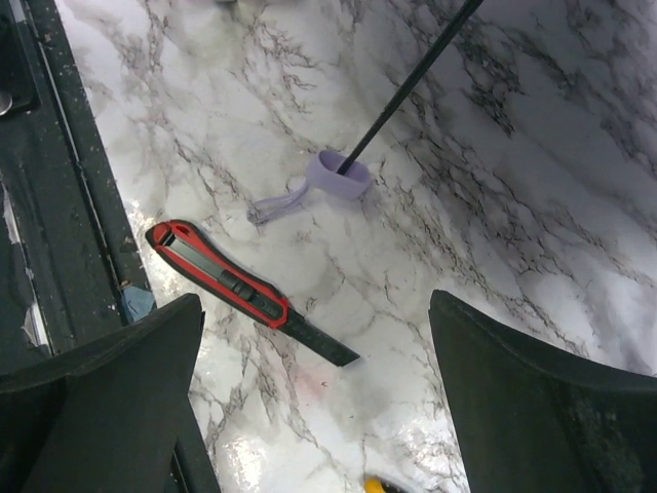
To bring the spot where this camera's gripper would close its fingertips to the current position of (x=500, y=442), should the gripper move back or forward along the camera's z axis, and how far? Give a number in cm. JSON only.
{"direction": "back", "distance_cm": 6.1}

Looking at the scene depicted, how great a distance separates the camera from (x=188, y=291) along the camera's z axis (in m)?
0.355

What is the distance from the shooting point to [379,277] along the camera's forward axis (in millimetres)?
365

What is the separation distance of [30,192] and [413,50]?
0.410 meters

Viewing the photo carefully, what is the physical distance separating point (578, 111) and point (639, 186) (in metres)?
0.098

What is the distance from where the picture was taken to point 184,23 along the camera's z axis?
1.423 feet

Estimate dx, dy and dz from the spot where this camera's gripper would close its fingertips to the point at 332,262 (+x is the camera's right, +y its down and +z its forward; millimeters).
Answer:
(7, -7, 218)

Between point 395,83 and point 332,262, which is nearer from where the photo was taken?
point 332,262

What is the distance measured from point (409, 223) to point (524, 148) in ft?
0.485

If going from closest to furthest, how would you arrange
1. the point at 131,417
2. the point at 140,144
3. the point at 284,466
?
the point at 131,417
the point at 284,466
the point at 140,144

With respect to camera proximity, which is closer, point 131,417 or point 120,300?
point 131,417

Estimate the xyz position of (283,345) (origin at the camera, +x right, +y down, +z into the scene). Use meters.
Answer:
(-0.041, 0.083, 0.346)

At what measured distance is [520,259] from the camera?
375 millimetres

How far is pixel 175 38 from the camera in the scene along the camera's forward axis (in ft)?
1.404

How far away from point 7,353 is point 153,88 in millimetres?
277

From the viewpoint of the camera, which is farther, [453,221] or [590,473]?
[453,221]

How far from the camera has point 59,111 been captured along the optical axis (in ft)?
1.316

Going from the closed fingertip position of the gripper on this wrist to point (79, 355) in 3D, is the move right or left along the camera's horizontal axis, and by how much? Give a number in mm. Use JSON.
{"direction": "left", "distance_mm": 51}

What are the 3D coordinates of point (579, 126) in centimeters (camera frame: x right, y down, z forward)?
(25.9, -12.7, 41.6)

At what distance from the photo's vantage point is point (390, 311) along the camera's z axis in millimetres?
357

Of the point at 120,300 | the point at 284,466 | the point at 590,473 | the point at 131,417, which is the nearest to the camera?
the point at 590,473

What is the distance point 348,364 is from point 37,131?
37.5cm

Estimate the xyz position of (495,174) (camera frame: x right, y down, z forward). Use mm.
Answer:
(162, -74, 398)

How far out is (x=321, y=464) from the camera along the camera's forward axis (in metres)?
0.321

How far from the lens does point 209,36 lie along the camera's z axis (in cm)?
43.0

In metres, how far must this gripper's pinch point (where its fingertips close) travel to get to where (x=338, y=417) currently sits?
0.218

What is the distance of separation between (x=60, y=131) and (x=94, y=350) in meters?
0.395
